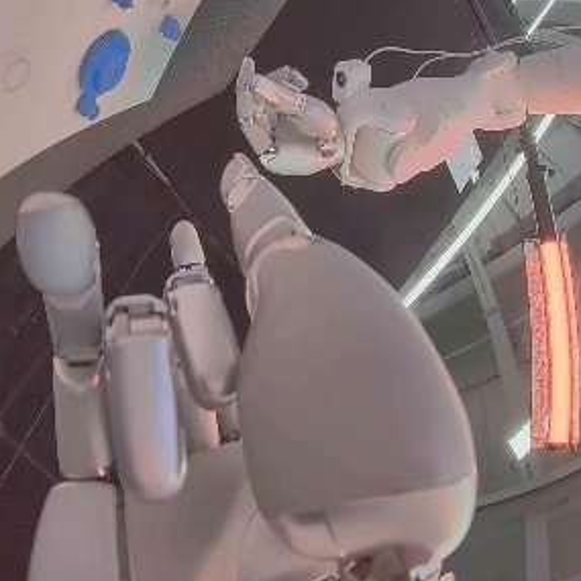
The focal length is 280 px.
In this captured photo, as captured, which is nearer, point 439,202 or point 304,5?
point 304,5

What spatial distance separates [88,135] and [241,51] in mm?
478

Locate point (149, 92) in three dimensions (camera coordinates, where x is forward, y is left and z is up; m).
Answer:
(0.344, 0.213, 0.245)

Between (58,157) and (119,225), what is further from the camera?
(119,225)

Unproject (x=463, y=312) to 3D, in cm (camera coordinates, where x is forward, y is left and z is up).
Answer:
(276.9, -195.2, -21.4)

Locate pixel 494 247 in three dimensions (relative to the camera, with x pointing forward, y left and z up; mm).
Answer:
(2766, -2430, 379)

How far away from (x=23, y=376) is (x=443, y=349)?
11.180 ft

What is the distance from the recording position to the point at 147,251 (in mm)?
914

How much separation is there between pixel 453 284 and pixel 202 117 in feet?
10.06

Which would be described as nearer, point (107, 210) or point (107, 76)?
point (107, 76)

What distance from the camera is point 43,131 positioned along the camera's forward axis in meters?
0.18

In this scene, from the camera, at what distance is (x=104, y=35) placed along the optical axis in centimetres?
17.1

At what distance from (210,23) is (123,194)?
28.29 inches

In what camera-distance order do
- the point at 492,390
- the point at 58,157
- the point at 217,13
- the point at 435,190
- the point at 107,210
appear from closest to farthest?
the point at 58,157, the point at 217,13, the point at 107,210, the point at 435,190, the point at 492,390

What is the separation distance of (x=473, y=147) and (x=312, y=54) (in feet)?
2.74

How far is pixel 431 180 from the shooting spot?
108.2cm

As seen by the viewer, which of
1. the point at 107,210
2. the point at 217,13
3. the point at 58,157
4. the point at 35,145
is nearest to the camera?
the point at 35,145

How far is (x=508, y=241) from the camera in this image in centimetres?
264.5

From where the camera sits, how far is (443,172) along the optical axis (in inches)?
41.94

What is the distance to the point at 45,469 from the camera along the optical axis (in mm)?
487

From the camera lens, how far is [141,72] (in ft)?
0.92

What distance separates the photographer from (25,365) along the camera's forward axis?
1.702 ft

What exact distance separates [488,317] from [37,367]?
296.4cm
